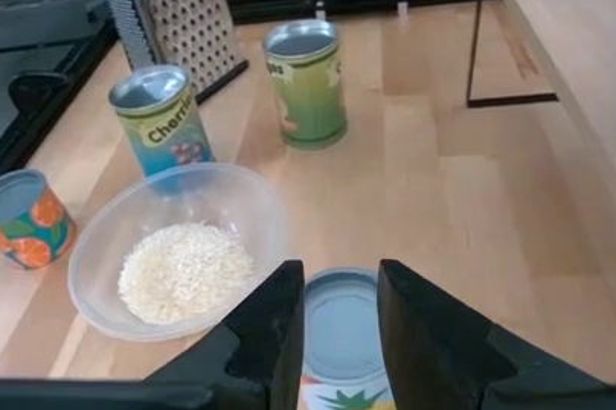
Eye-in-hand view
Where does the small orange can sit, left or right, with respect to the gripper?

Left, no doubt.

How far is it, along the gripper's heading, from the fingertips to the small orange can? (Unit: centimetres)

That'd be 26.1 centimeters.

